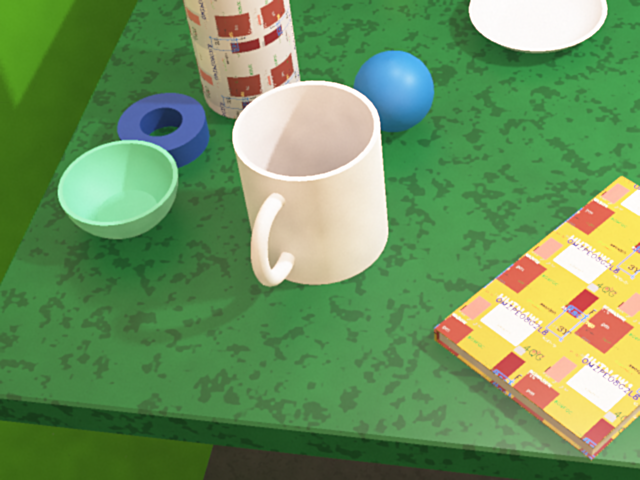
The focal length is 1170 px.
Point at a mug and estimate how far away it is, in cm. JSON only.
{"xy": [317, 209], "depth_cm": 70.7}
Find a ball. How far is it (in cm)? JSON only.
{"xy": [396, 89], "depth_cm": 80.8}
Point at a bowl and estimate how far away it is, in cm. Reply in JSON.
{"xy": [119, 188], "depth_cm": 83.0}
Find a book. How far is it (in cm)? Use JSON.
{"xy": [565, 324], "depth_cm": 70.0}
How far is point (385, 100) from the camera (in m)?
0.810
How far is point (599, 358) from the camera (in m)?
0.681
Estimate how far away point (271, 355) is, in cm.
72.2
